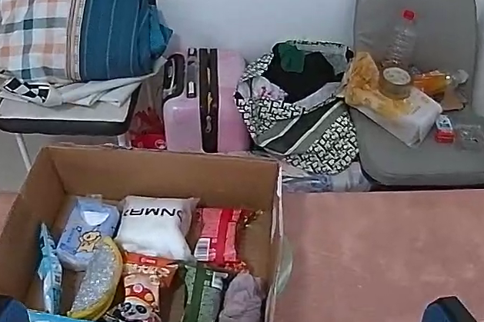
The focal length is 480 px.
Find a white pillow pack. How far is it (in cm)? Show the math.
Location: (155, 223)
Edges: (119, 223), (188, 230)
Size in pixels = √((188 − 119)² + (230 − 223)²) = 69 px
Actual size ≈ 9.4 cm
Depth = focal length × actual size / size in pixels = 480 × 9.4 / 69 = 65.4 cm
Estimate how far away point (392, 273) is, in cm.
63.7
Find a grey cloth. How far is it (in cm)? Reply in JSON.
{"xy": [243, 301], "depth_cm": 55.2}
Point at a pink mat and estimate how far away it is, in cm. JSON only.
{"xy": [442, 249], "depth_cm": 66.1}
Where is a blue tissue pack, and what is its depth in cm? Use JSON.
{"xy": [85, 230], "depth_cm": 65.4}
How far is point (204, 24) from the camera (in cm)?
138.6
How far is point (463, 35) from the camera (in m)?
1.26
